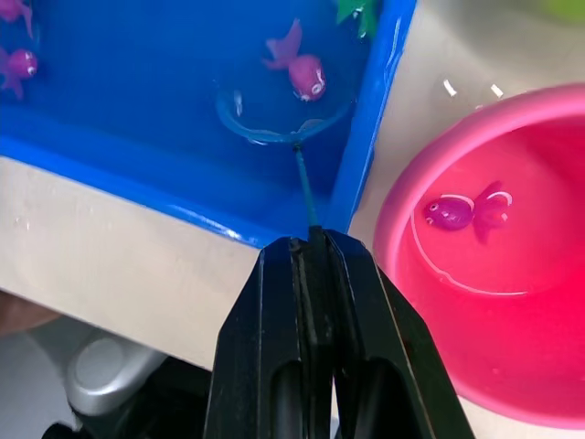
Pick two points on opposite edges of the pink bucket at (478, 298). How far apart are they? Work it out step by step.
Actual size ≈ 10.4 cm
Endpoints: (478, 111), (478, 404)
Apparent size = 404 - 111 = 293 px
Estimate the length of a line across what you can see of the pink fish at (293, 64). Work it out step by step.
Actual size ≈ 3.5 cm
Endpoints: (280, 40), (312, 100)
Apparent size = sqrt((312 - 280)^2 + (100 - 40)^2) = 68 px
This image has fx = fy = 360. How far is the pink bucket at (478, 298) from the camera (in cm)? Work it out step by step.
Distance = focal length * actual size / apparent size = 360 * 10.4 / 293 = 12.8 cm
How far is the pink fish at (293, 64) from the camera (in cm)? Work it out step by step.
Distance = focal length * actual size / apparent size = 360 * 3.5 / 68 = 18.5 cm
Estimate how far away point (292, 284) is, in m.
0.067
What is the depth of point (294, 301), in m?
0.064
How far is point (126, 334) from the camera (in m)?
0.316
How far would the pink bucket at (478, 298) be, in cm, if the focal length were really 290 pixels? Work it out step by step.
Distance = focal length * actual size / apparent size = 290 * 10.4 / 293 = 10.3 cm
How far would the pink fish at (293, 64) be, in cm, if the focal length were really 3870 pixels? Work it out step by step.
Distance = focal length * actual size / apparent size = 3870 * 3.5 / 68 = 199.2 cm
